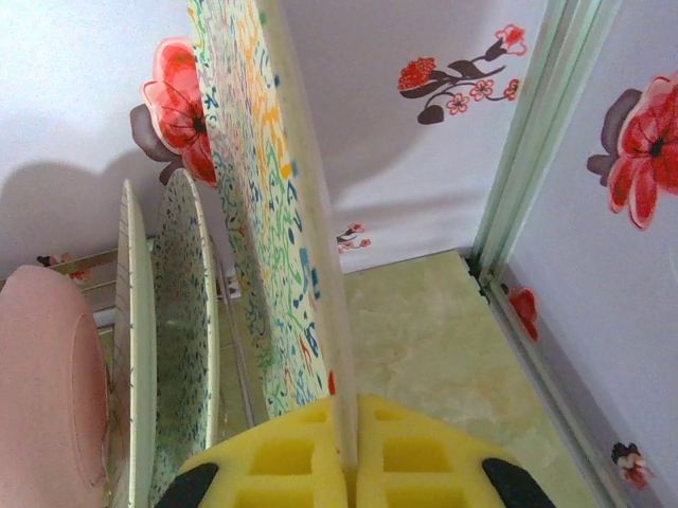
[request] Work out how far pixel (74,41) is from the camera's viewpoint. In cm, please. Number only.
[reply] 25.1
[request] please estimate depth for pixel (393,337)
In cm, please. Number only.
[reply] 42.9
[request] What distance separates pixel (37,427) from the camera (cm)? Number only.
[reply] 21.5
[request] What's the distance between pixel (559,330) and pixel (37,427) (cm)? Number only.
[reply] 43.7
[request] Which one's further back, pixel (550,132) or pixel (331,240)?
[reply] pixel (550,132)
